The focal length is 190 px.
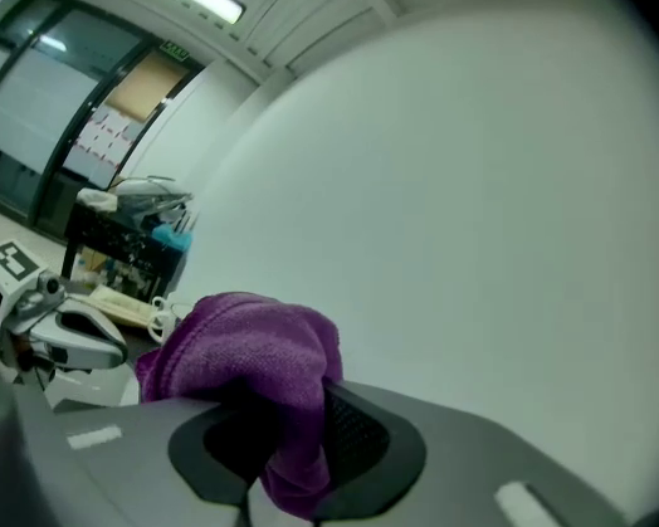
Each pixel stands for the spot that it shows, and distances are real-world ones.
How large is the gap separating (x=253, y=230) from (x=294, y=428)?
1.105 feet

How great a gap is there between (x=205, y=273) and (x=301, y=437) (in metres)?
0.488

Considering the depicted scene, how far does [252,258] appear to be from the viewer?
0.300 meters

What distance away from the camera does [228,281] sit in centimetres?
32.5

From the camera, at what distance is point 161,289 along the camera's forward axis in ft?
2.178

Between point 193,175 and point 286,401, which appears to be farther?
point 193,175

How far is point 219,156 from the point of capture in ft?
5.104

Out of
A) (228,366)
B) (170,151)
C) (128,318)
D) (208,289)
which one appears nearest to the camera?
(228,366)

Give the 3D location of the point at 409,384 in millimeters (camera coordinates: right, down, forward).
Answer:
(50, 71, 99)

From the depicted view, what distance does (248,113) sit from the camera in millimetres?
1655

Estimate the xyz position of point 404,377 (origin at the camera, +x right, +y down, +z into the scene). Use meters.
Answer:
(0.048, 0.069, 0.102)

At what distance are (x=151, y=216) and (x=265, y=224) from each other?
3.232 ft

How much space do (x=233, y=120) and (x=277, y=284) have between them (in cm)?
227.0

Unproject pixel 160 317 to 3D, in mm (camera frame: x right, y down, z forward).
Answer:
(-313, 97, 263)

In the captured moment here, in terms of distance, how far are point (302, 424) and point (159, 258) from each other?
889mm

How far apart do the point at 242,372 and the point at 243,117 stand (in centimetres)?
240.3

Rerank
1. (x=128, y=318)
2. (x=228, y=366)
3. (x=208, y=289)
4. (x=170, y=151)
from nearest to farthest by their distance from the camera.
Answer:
(x=228, y=366), (x=128, y=318), (x=208, y=289), (x=170, y=151)

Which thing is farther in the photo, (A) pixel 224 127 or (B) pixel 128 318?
(A) pixel 224 127

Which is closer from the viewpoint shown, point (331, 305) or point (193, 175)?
point (331, 305)

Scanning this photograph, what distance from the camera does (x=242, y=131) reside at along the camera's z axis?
5.363 feet

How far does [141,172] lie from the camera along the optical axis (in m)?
1.260

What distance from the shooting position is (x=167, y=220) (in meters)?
0.874

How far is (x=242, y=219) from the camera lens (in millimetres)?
417
